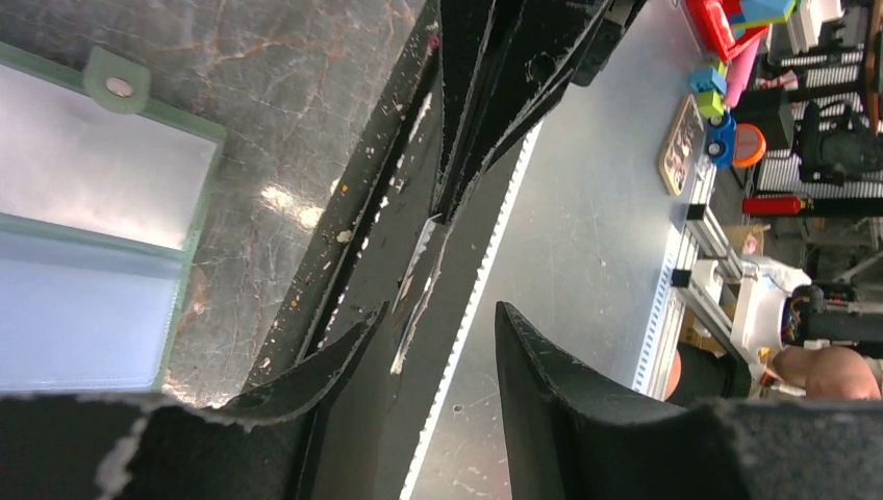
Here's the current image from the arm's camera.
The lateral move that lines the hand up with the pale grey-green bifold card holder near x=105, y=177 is 16 cm left.
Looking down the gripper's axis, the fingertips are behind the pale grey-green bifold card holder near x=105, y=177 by 8 cm.
